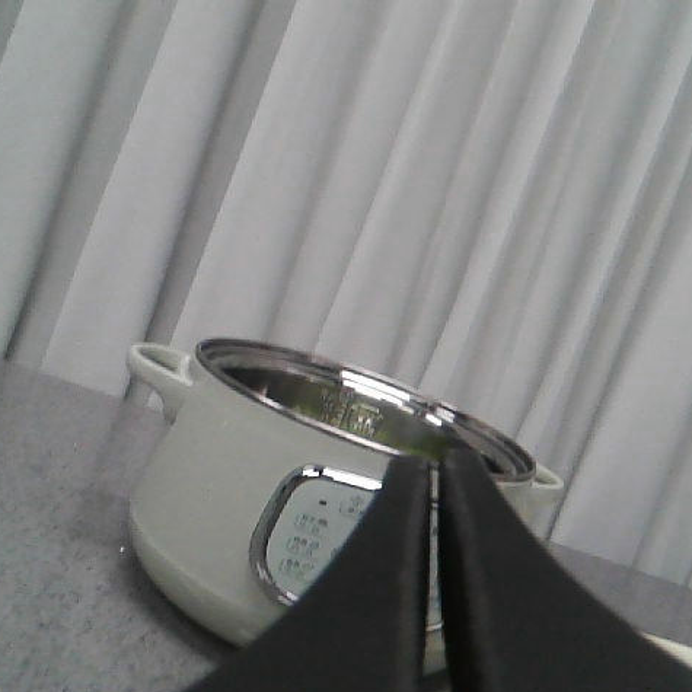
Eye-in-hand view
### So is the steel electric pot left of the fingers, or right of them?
Should be left.

